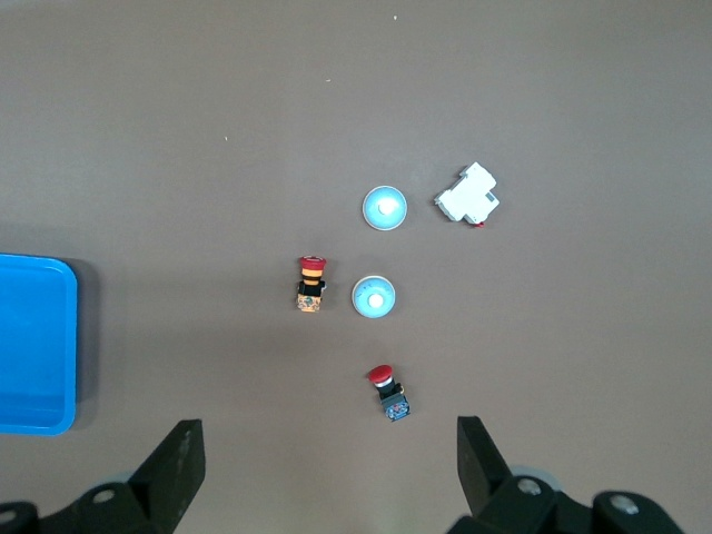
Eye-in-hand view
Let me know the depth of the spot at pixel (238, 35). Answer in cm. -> 59.8 cm
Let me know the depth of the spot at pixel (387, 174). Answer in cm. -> 62.9 cm
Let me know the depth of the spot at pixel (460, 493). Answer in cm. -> 69.2 cm
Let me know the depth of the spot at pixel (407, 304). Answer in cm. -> 65.3 cm
